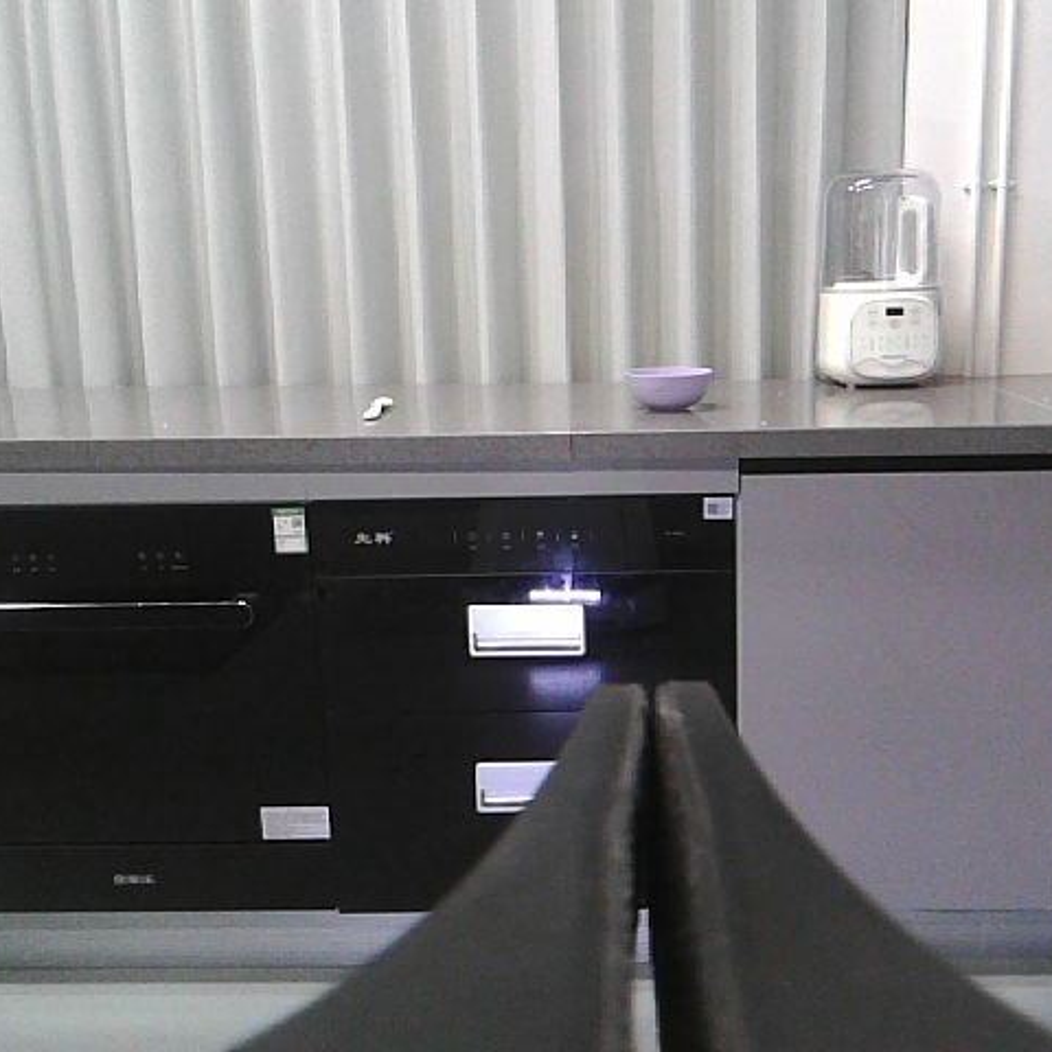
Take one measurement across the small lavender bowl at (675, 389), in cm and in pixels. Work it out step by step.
Physical size ≈ 11.0 cm
Endpoints: (632, 389), (706, 389)
Size in the image = 706 − 632 = 74 px
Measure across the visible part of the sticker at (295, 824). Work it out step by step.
Physical size ≈ 9.8 cm
Endpoints: (261, 824), (329, 824)
Size in the image = 329 − 261 = 68 px
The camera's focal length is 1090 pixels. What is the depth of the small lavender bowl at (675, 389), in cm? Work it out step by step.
Depth = focal length × physical size / size in the image = 1090 × 11.0 / 74 = 162.0 cm
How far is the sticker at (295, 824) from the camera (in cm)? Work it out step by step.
Depth = focal length × physical size / size in the image = 1090 × 9.8 / 68 = 157.1 cm
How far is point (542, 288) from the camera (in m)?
2.06
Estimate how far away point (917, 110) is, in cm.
198.6
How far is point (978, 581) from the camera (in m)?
1.50
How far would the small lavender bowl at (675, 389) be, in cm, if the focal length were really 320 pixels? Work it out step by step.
Depth = focal length × physical size / size in the image = 320 × 11.0 / 74 = 47.6 cm
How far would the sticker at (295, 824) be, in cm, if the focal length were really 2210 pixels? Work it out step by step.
Depth = focal length × physical size / size in the image = 2210 × 9.8 / 68 = 318.5 cm
